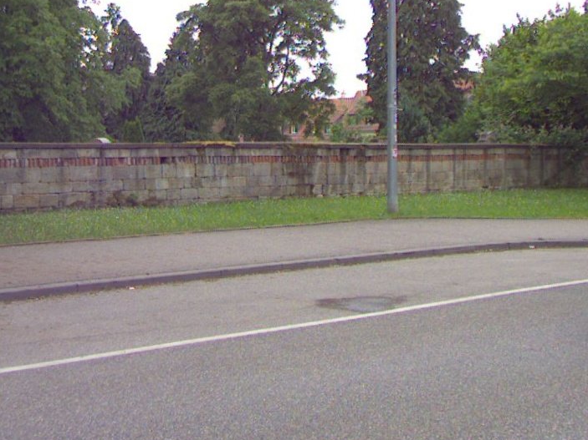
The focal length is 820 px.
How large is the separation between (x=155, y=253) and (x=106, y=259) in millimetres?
713

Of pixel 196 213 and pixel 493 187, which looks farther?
pixel 493 187

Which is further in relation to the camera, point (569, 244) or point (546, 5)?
point (546, 5)

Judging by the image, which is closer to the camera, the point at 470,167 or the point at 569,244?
the point at 569,244

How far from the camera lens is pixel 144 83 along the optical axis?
72556mm

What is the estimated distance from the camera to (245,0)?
49.7m

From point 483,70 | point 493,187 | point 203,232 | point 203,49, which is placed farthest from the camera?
point 203,49

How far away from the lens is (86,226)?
41.3ft

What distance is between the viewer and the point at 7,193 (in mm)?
14620

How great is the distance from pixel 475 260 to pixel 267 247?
8.86 feet

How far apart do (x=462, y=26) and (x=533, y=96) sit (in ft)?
109

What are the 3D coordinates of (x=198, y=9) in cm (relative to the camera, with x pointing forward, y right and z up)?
(4983, -575, 1241)

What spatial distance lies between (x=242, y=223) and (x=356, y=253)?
2783mm

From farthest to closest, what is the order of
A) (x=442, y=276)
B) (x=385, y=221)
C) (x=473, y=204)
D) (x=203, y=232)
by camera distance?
(x=473, y=204) → (x=385, y=221) → (x=203, y=232) → (x=442, y=276)

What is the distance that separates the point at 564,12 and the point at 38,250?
2567 centimetres

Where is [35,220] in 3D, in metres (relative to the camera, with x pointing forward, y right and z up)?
(12.84, -4.13, -0.05)

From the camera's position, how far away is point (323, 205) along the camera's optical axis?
16.8 metres

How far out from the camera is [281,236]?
41.4 feet

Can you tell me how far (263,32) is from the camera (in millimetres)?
59227

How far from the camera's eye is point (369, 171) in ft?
71.9

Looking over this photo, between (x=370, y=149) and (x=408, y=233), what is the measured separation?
8357mm

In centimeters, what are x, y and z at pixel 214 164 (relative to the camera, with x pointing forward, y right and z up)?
(1823, -176, 114)

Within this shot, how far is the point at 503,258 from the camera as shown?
12.1 m
